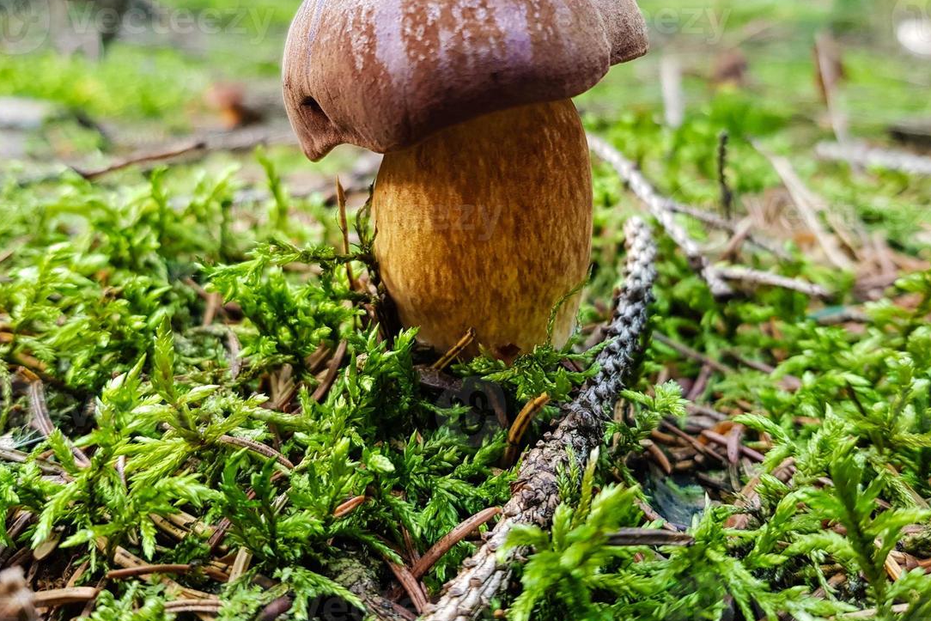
camera to the brown mushroom cap at <453, 34> distance pls

around 0.106 metres

Tell which is farther away: the brown pine needle at <453, 539> or the small brown stick at <807, 209>.

the small brown stick

Taking depth into account, what's the distance between the brown mushroom cap at <453, 34> and the small brown stick at <807, 209>?

around 0.139 metres

